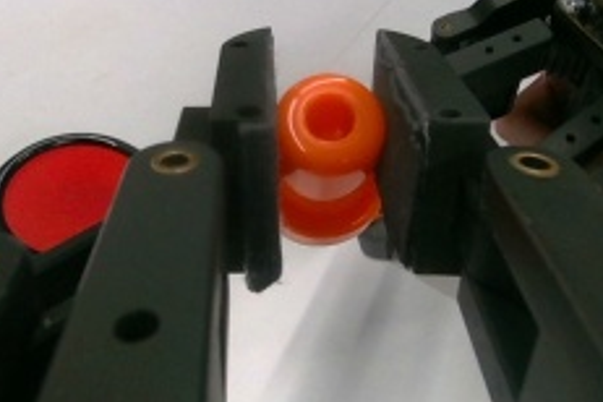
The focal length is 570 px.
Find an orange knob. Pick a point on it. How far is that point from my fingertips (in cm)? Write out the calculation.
Where the fingertips would meet: pixel (309, 108), depth ≈ 10.8 cm
Orange knob: pixel (327, 110), depth ≈ 10.4 cm
Forward = object depth - fingertip depth = 10.4 - 10.8 = -0.4 cm
Right of the fingertips ≈ 0.3 cm
Down from the fingertips ≈ 0.1 cm
Total distance = √(forward² + right² + down²) = √((-0.4)² + 0.3² + 0.1²) = 0.5 cm
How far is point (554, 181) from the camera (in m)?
0.07
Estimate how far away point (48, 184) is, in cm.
22.2
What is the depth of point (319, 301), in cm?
22.5
